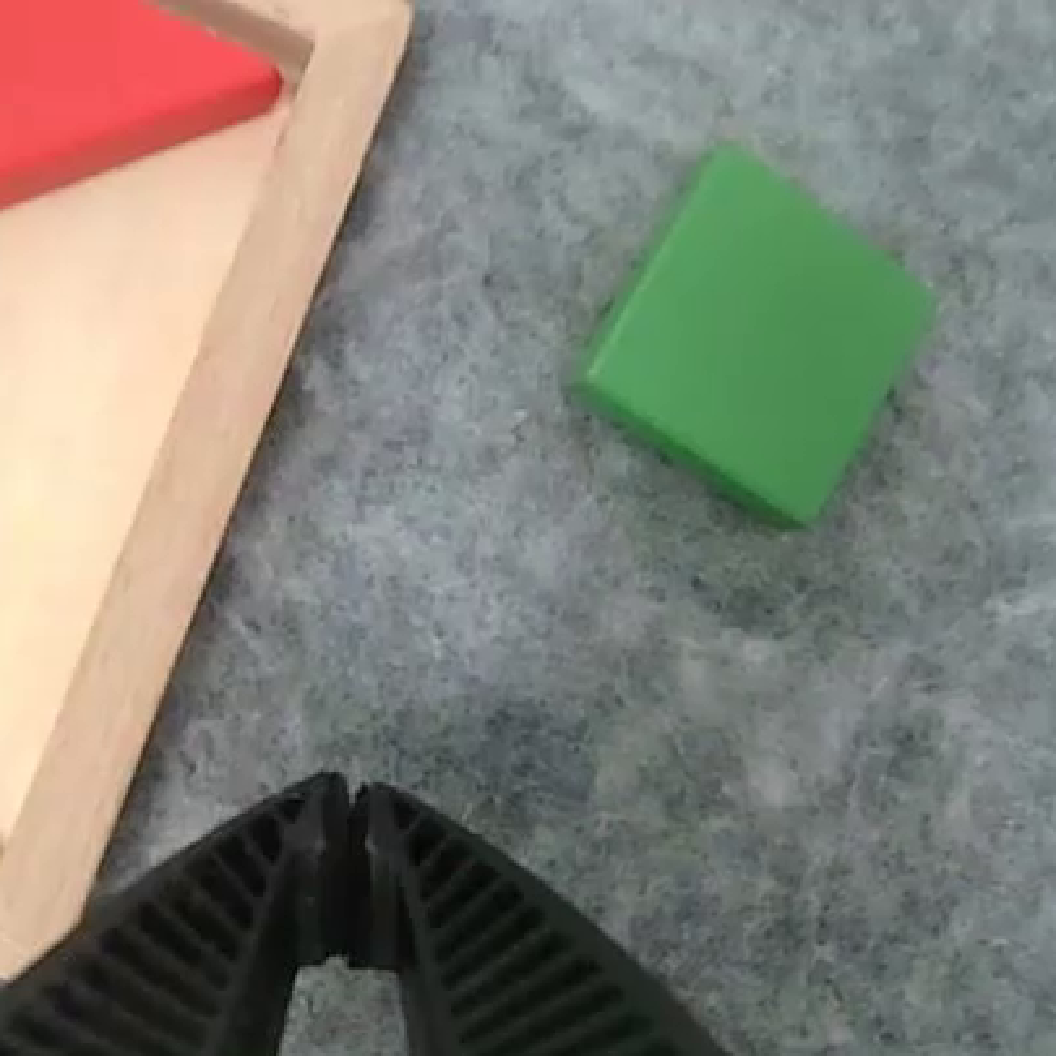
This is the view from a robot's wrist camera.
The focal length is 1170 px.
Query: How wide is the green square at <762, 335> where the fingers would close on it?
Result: Approximately 3.6 centimetres.
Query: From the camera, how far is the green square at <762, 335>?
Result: 14.9 centimetres, roughly.
